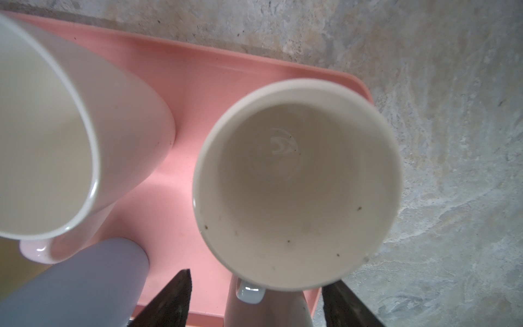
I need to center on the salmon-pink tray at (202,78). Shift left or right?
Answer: Pretty sure it's left.
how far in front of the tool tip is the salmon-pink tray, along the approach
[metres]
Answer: About 0.112 meters.
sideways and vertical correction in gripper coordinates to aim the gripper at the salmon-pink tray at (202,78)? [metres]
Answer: The gripper should go 0.040 meters left and 0.086 meters up.
